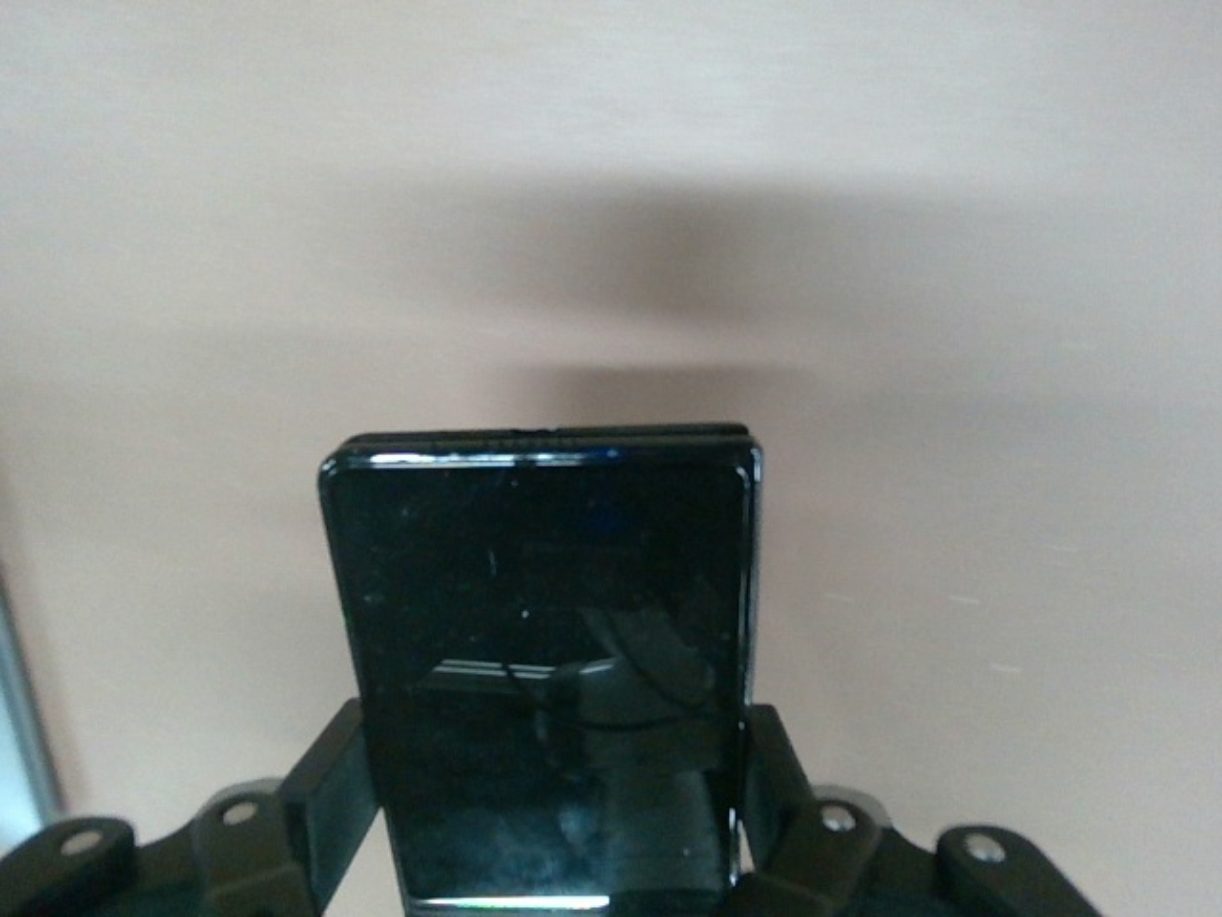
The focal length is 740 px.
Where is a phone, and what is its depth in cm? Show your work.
Location: (548, 583)
Edge pixels: (356, 669), (749, 669)
Size in pixels = 749 - 356 = 393 px
True size ~ 7.0 cm
Depth = focal length * true size / size in pixels = 740 * 7.0 / 393 = 13.2 cm
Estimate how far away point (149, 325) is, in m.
0.23
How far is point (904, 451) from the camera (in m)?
0.21
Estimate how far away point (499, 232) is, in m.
0.21
